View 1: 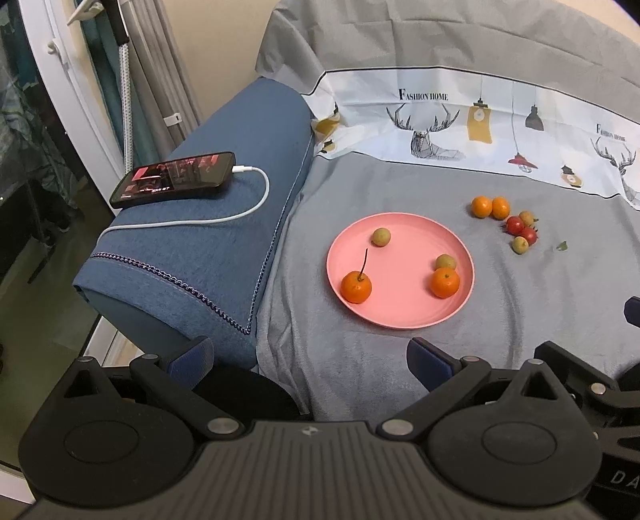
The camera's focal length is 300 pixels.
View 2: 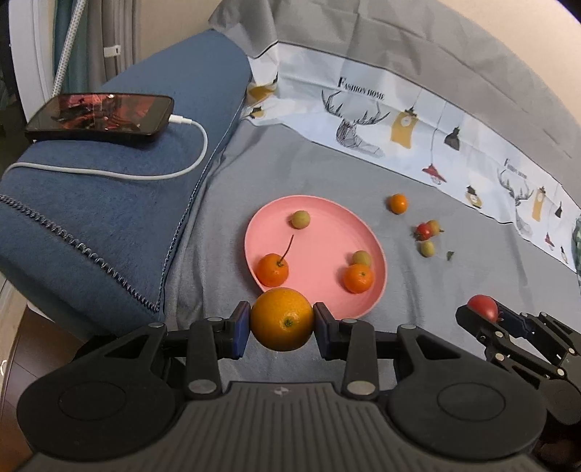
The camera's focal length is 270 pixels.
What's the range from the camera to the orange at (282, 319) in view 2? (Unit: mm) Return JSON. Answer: {"estimate_mm": 124}
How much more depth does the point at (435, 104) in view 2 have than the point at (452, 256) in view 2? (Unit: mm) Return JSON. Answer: {"estimate_mm": 125}
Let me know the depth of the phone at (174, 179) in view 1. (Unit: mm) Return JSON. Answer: {"estimate_mm": 314}
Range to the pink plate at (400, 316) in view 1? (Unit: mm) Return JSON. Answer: {"estimate_mm": 349}
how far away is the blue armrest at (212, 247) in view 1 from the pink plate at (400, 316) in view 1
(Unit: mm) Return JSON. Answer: {"estimate_mm": 231}
